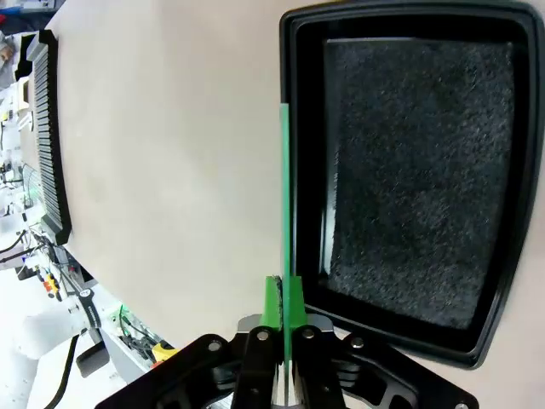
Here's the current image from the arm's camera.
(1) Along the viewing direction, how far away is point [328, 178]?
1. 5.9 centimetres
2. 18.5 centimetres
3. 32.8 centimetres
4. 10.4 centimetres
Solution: 2.
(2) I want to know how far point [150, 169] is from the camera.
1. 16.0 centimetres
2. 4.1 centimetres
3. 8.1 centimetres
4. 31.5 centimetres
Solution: 4.
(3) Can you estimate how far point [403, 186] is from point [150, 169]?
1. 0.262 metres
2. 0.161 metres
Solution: 1.
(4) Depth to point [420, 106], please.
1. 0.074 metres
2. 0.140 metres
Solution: 2.
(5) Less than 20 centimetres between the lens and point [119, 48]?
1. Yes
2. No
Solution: 2.
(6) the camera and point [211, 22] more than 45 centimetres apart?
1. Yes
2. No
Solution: 2.
